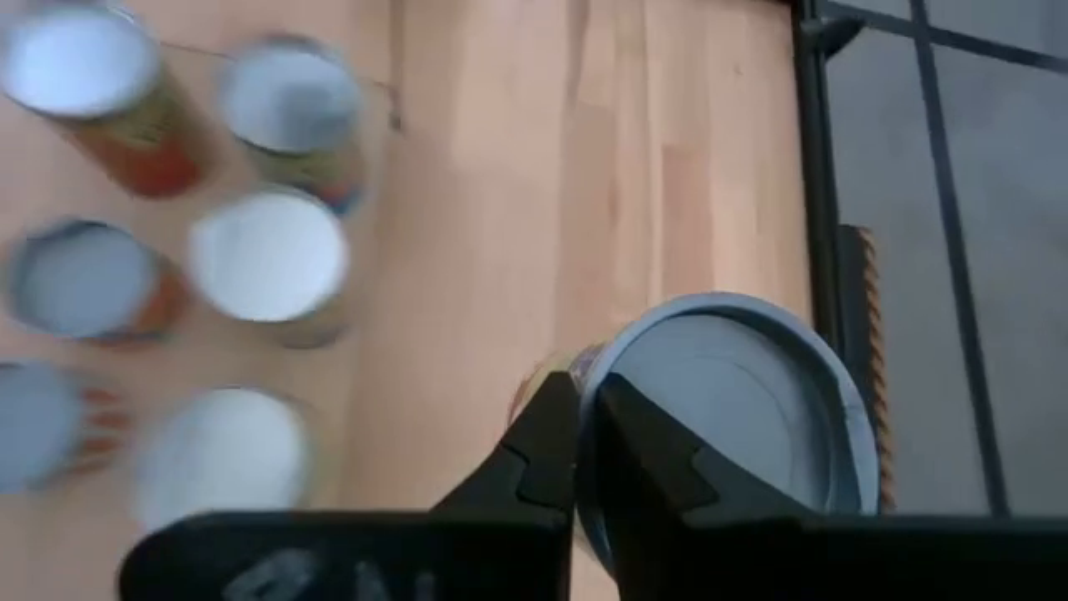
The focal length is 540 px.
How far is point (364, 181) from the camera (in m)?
0.364
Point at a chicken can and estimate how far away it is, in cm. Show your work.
Location: (84, 74)
Opposite edges: (74, 141), (154, 40)
Apparent size = √((154 − 74)² + (141 − 40)²) = 129 px
Physical size ≈ 6.4 cm
Depth = focal length × physical size ÷ apparent size = 540 × 6.4 ÷ 129 = 26.8 cm
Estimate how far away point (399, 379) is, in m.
0.394
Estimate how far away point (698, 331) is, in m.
0.108
